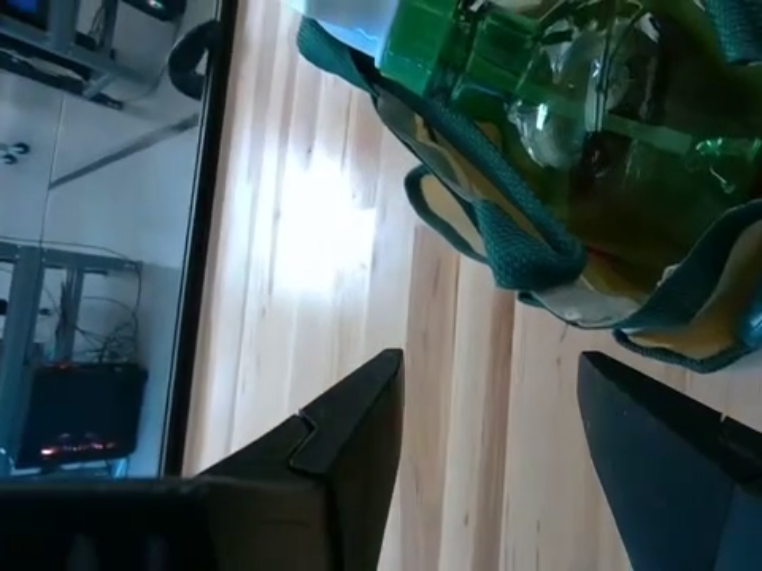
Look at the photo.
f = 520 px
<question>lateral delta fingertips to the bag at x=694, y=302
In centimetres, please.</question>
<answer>Seen from the wrist camera, the bag is offset from the fingertips by 5 centimeters to the right.</answer>
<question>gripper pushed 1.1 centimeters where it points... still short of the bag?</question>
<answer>Yep</answer>
